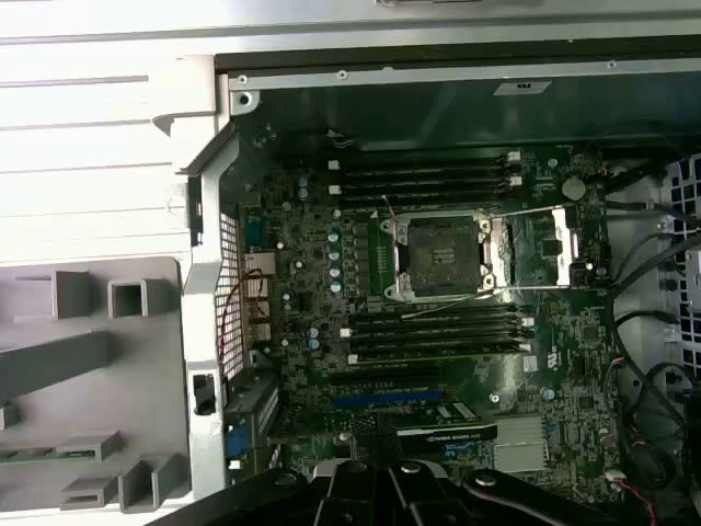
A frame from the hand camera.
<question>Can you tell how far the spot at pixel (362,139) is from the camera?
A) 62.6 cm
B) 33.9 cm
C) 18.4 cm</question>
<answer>B)</answer>
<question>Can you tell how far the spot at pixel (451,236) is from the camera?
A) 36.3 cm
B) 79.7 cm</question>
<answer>A)</answer>
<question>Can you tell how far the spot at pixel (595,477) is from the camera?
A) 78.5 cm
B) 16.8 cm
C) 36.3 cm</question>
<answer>C)</answer>
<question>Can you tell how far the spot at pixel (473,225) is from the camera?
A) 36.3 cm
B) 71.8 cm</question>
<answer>A)</answer>
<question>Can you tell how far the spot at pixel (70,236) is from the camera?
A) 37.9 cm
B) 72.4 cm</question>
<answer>A)</answer>
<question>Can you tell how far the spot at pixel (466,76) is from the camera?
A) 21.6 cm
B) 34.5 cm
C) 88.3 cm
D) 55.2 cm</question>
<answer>A)</answer>
